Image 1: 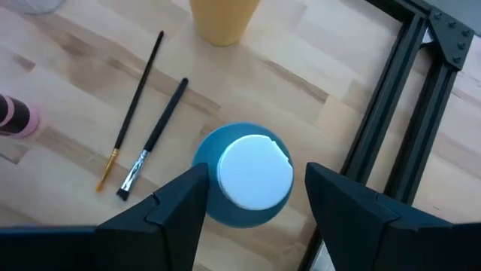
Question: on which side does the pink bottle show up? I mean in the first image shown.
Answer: left

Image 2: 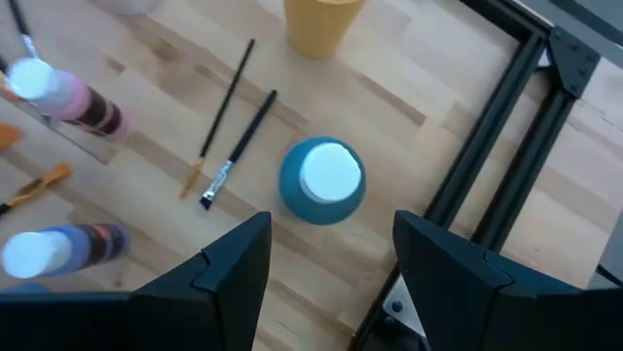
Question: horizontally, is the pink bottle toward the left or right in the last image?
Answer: left

